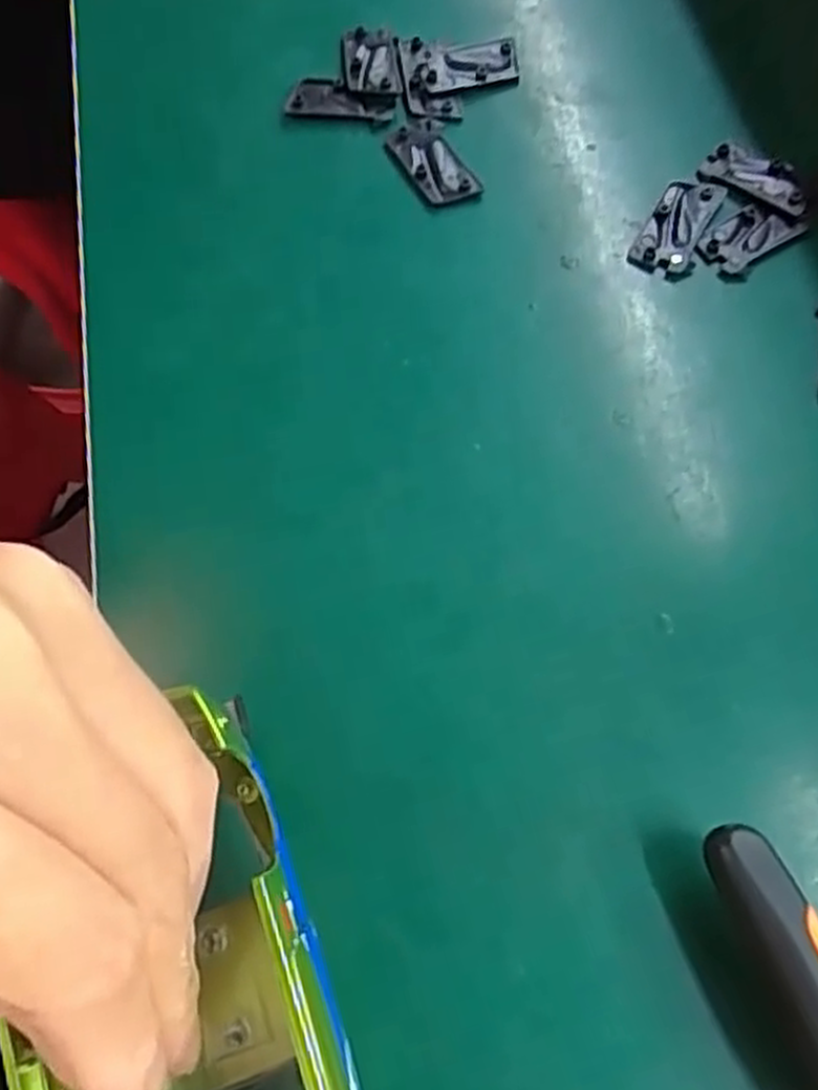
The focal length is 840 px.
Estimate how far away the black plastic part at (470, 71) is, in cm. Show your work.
Opposite edges: (420, 74), (517, 60)
Real size ≈ 3.1 cm
Size in the image = √((517 − 420)² + (74 − 60)²) = 98 px
Depth = focal length × real size ÷ size in the image = 840 × 3.1 ÷ 98 = 26.6 cm
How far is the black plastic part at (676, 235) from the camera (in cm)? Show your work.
Opposite edges: (707, 183), (666, 277)
Real size ≈ 3.0 cm
Size in the image = √((707 − 666)² + (277 − 183)²) = 103 px
Depth = focal length × real size ÷ size in the image = 840 × 3.0 ÷ 103 = 24.5 cm
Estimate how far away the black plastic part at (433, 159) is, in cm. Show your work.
Opposite edges: (400, 126), (460, 203)
Real size ≈ 2.9 cm
Size in the image = √((460 − 400)² + (203 − 126)²) = 98 px
Depth = focal length × real size ÷ size in the image = 840 × 2.9 ÷ 98 = 24.9 cm
